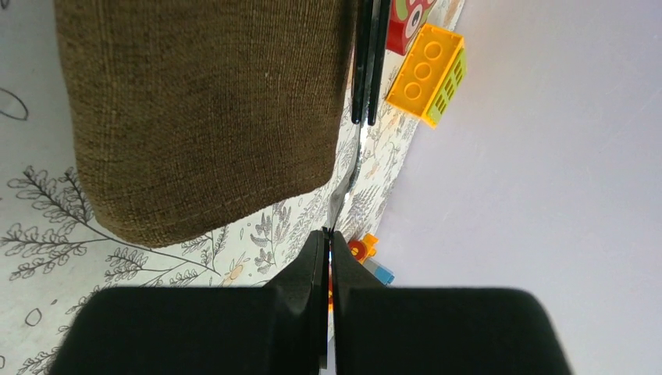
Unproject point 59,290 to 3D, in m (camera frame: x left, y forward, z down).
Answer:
(0.085, 0.103, 0.031)

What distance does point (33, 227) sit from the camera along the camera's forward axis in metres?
0.087

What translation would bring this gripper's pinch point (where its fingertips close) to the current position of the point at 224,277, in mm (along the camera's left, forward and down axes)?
(60, 43, 31)

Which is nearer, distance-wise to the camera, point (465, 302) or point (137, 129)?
point (465, 302)

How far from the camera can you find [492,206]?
0.422m

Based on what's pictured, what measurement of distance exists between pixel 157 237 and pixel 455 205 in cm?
42.6

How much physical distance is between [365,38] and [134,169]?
7.6 centimetres

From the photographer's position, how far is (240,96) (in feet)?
0.323

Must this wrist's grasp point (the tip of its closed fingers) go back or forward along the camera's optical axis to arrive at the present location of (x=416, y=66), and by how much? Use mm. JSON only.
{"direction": "forward", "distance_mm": 104}

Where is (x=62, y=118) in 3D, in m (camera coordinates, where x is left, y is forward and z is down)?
(0.065, 0.079, -0.017)

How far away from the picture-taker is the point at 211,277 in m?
0.180

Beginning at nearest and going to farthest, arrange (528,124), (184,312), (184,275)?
1. (184,312)
2. (184,275)
3. (528,124)

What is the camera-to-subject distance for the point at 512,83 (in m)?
0.328

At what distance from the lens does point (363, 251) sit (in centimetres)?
43.1

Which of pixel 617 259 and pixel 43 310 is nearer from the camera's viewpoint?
pixel 43 310

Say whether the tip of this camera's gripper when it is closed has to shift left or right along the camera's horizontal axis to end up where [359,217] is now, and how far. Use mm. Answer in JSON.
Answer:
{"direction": "right", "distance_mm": 35}

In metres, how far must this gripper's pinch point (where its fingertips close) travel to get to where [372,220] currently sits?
0.357

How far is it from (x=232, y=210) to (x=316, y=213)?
0.541 feet

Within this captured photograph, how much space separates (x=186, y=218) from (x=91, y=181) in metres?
0.025

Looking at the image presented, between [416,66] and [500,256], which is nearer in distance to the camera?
[416,66]

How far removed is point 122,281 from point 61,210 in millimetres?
45

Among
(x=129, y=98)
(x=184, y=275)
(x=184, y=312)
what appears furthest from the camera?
(x=184, y=275)

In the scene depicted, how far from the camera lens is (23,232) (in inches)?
3.36

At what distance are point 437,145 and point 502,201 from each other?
0.344ft

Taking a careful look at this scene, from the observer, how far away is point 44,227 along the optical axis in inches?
3.51

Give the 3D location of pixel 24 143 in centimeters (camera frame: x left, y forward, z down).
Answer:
(7.0, 7.6, -1.1)

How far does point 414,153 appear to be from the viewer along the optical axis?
0.450 m
